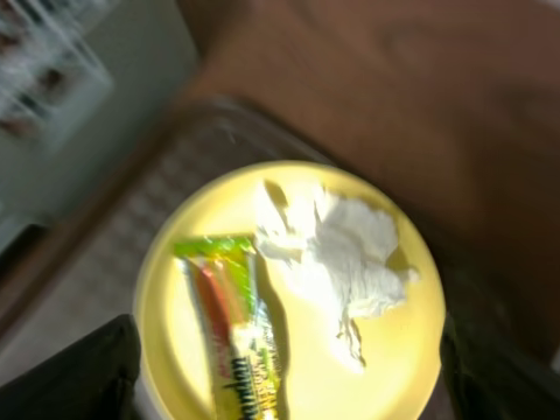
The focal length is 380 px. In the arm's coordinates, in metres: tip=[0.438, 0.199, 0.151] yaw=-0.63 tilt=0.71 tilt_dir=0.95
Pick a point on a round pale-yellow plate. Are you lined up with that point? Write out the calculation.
Round pale-yellow plate: at (328, 392)
Spot straight below the gripper: (285, 330)
Error right in the picture ≈ 0.027 m
Error up in the picture ≈ -0.036 m
Picture right, in the arm's axes = (cos(yaw), sin(yaw)) = (cos(-0.63), sin(-0.63)) = (0.808, -0.589)
Picture up, in the arm's axes = (-sin(yaw), cos(yaw)) = (0.589, 0.808)
Move = error right × picture right + error up × picture up = 0.027 × (0.808, -0.589) + (-0.036) × (0.589, 0.808) = (0.001, -0.045) m
Target = tip + move = (0.438, 0.199) + (0.001, -0.045) = (0.439, 0.154) m
Distance to move = √(0.001² + (-0.045)²) = 0.045 m
Lined up (within 0.02 m)? 0.045 ≥ 0.02, so no
